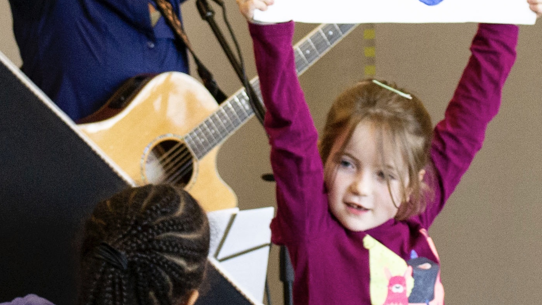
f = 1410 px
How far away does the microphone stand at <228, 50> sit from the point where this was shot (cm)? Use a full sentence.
In camera coordinates, the microphone stand at <228, 50> has a depth of 239.1 centimetres.
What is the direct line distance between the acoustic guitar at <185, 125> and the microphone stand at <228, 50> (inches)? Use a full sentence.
The distance from the acoustic guitar at <185, 125> to the microphone stand at <228, 50> is 10.4 inches.
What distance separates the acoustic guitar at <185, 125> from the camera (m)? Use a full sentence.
The acoustic guitar at <185, 125> lies at roughly 2.610 metres from the camera.
